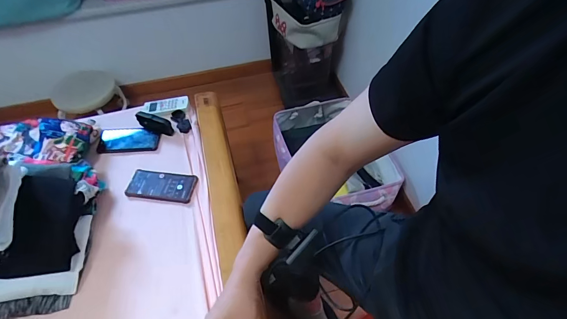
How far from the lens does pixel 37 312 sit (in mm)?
642

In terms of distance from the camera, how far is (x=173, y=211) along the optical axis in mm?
776

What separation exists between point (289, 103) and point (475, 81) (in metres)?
1.554

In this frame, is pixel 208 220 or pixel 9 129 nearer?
pixel 208 220

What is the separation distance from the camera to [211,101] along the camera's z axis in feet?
3.332

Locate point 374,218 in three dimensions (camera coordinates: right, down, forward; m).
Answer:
(0.174, 0.113, 0.630)

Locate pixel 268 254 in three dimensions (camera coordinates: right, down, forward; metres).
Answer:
(-0.021, 0.136, 0.475)

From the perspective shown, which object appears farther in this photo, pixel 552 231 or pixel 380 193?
pixel 380 193

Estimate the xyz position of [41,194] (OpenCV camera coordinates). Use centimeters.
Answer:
(-50.2, 7.2, 68.3)

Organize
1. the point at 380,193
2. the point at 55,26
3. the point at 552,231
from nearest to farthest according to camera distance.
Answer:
the point at 552,231 < the point at 380,193 < the point at 55,26

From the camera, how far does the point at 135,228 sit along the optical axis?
0.754m

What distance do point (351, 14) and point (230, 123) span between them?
0.772 m

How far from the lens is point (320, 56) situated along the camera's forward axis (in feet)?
4.931

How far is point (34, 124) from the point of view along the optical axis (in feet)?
2.839

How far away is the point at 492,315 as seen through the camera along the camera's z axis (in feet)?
0.934

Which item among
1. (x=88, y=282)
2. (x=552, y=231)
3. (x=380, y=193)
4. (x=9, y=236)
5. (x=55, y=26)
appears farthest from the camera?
(x=55, y=26)

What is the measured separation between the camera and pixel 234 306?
1.508 ft

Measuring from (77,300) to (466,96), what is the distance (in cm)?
75.6

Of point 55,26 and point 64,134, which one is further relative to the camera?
point 55,26

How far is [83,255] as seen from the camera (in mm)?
685

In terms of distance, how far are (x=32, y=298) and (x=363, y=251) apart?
639 mm

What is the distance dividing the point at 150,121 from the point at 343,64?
99.9 centimetres

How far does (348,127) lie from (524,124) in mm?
221
